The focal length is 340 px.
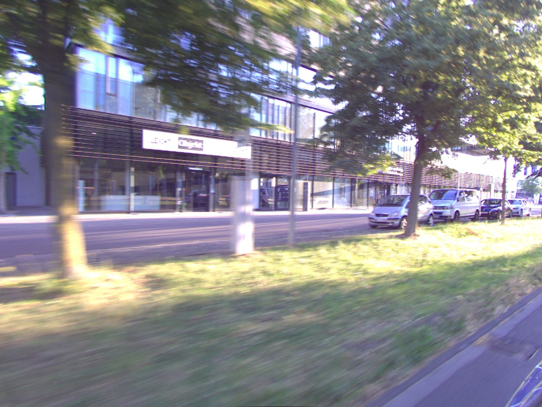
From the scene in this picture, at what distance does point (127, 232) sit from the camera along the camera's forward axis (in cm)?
1176

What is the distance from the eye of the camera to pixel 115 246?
9.10 meters

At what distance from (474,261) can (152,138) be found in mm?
15956

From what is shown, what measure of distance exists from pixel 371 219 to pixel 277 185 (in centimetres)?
1045

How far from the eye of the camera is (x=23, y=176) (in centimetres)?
2378

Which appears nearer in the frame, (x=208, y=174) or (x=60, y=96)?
(x=60, y=96)

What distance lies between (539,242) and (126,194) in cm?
1803

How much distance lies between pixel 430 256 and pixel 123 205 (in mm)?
16802

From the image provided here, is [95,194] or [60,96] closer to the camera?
[60,96]

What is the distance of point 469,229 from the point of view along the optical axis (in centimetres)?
1339

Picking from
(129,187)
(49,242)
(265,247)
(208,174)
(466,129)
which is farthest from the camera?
(208,174)

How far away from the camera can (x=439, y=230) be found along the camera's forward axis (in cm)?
1281

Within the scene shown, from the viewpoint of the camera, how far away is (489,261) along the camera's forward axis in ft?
22.6

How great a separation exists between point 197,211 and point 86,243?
11.4m

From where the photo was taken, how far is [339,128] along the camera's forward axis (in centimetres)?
1001

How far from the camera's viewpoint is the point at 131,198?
18503 millimetres

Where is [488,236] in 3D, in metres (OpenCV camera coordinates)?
(7.75, 1.11, 11.83)

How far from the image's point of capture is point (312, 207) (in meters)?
27.3

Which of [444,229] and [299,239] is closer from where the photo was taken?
[299,239]

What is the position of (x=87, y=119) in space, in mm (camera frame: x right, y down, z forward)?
(-9116, -4034, 16865)

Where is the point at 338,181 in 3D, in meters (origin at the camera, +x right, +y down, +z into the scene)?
(6.02, -1.90, 29.66)

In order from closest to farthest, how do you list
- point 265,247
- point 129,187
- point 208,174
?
point 265,247 → point 129,187 → point 208,174

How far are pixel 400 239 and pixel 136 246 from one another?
7.64 meters
